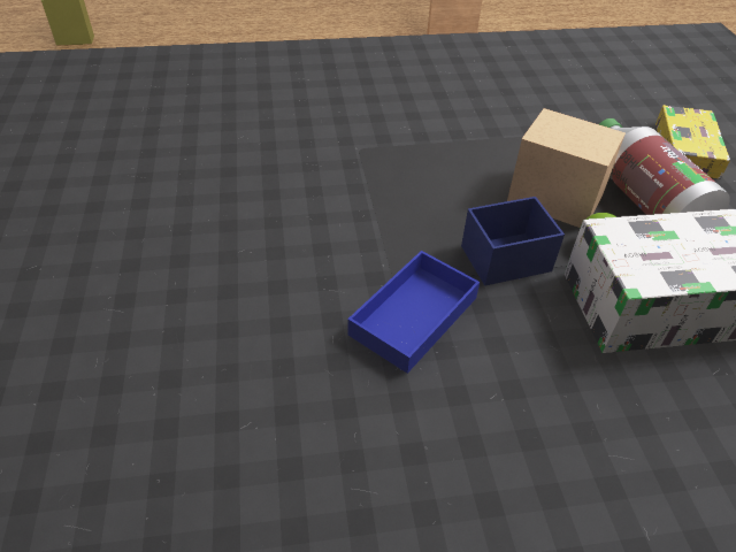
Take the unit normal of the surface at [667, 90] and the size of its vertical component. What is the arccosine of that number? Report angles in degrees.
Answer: 0
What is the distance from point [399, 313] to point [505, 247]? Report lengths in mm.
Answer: 114
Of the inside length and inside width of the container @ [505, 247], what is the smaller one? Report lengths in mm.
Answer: 54
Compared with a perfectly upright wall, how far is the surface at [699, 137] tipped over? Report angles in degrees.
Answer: 90
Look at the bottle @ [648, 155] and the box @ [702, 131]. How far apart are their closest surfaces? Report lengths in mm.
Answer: 25
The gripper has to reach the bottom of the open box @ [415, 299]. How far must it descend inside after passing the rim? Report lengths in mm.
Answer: 20
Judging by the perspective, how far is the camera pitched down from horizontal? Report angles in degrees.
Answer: 46
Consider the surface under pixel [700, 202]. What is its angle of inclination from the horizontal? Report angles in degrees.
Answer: 89
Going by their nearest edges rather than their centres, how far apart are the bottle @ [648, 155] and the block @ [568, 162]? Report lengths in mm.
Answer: 6
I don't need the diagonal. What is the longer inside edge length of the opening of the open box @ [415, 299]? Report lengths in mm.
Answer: 107
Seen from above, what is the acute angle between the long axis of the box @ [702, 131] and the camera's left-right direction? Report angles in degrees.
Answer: 79
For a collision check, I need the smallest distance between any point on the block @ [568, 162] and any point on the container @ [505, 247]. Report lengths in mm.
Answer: 39
